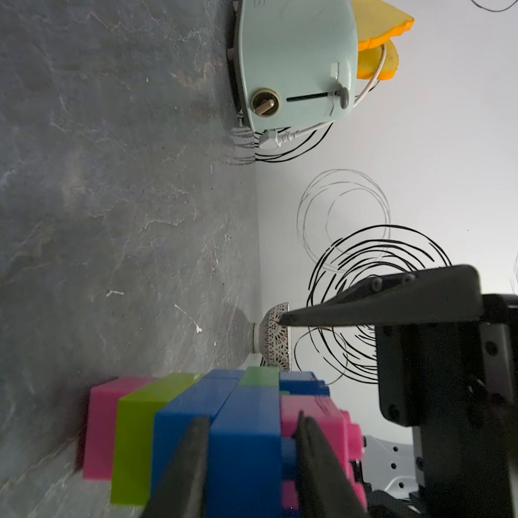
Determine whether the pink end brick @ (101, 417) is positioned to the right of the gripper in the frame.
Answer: Nope
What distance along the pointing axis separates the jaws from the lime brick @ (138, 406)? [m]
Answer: 0.017 meters
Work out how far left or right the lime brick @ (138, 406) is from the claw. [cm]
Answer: Left 3.8 centimeters
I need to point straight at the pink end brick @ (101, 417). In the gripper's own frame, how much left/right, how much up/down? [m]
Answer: Left 0.059 meters and down 0.034 meters
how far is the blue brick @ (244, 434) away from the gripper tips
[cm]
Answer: 1.7 centimeters
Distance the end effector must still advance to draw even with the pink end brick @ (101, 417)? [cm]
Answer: 3.0 centimeters
